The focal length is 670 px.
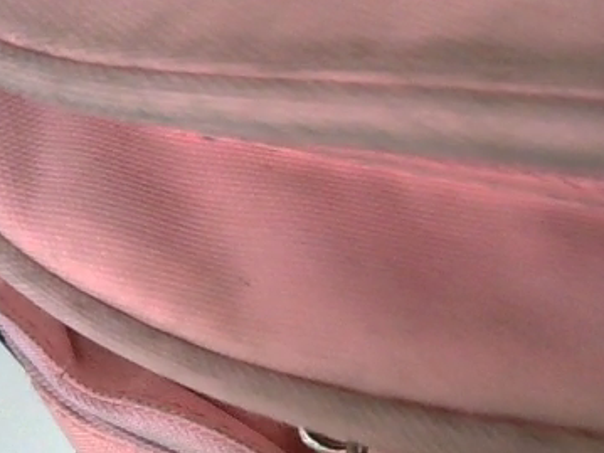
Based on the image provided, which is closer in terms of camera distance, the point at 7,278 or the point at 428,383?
the point at 428,383

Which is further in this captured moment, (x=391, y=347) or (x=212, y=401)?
(x=212, y=401)

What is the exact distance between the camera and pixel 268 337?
0.083m

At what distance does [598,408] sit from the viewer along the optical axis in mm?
71

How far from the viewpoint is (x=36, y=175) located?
0.334ft

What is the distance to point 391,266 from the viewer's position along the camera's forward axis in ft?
0.271

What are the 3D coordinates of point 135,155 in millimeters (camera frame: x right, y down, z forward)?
(-24, -10, 100)

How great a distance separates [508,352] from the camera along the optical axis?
0.075 metres

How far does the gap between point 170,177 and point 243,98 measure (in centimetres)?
1.5

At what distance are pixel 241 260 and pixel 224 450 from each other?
3.3cm

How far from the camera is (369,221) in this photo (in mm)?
86

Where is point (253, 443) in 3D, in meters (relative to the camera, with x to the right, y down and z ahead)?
(-0.007, 0.033, 0.099)

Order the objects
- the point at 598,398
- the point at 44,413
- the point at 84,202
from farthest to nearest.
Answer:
the point at 44,413, the point at 84,202, the point at 598,398

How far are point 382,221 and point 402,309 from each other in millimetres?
12

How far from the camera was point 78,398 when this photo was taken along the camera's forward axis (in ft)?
0.366

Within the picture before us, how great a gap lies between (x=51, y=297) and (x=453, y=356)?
2.28 inches

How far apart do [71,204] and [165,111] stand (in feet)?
0.062

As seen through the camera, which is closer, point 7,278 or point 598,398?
point 598,398

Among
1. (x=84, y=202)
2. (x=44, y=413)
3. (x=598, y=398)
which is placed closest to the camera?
(x=598, y=398)

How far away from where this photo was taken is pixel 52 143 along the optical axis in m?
0.104

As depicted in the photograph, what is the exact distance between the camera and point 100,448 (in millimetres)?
118

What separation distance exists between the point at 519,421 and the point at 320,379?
0.079ft

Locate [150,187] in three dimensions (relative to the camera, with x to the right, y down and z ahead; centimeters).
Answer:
(-2.1, -0.5, 9.7)
